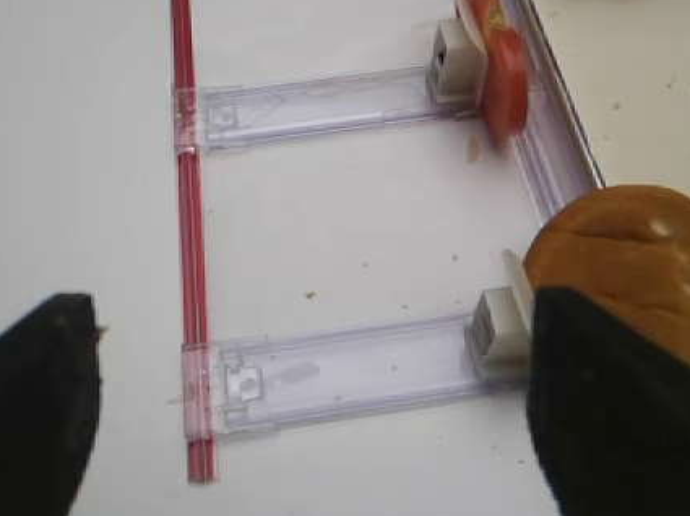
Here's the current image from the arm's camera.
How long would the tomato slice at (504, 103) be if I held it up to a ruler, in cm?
5.2
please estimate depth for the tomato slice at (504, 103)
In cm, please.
35.3
